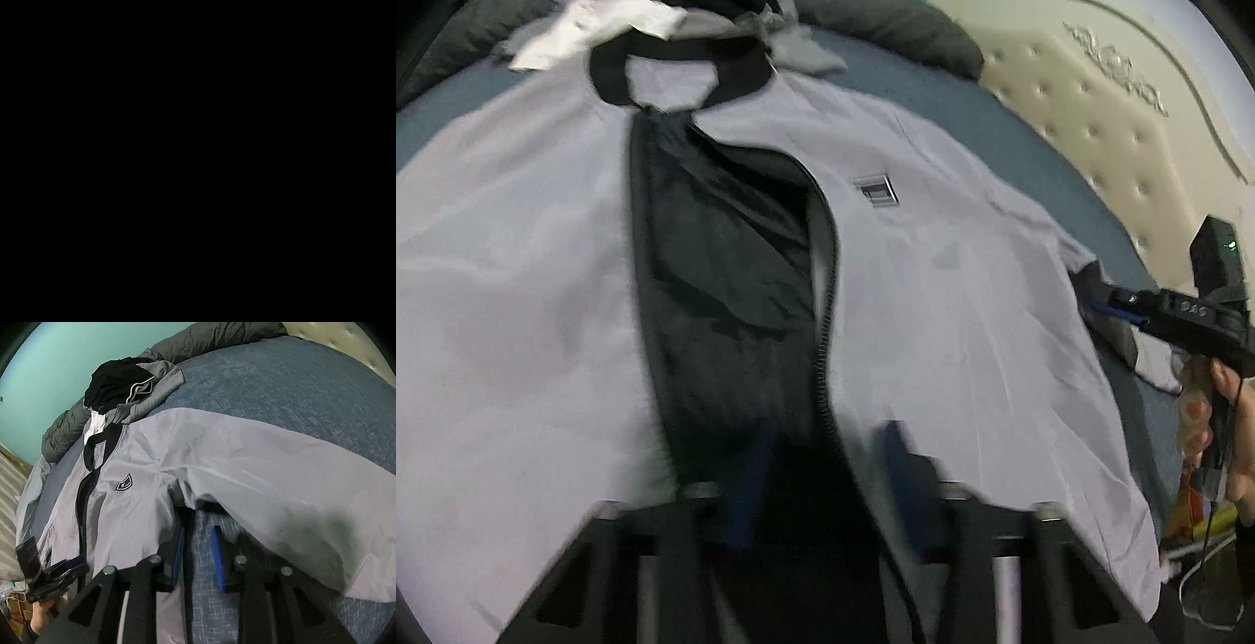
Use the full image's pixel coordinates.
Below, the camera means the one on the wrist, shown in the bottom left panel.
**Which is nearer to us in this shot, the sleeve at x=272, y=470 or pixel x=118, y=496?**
the sleeve at x=272, y=470

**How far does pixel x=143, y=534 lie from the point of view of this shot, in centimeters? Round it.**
18 centimeters

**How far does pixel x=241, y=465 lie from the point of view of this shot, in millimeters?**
168 millimeters

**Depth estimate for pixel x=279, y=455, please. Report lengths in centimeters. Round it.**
16 centimeters

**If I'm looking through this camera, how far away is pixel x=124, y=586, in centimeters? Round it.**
7 centimeters

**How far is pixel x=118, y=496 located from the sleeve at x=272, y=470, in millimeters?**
243 millimeters

